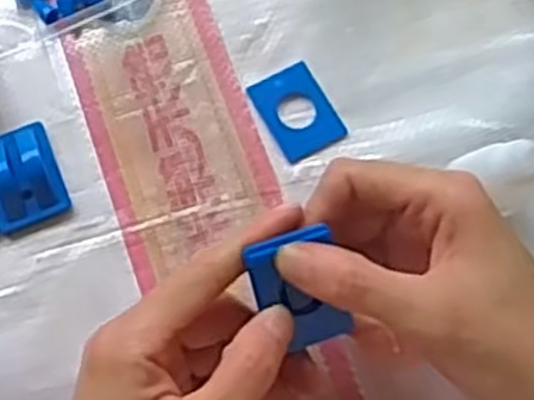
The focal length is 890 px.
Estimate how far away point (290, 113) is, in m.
0.413
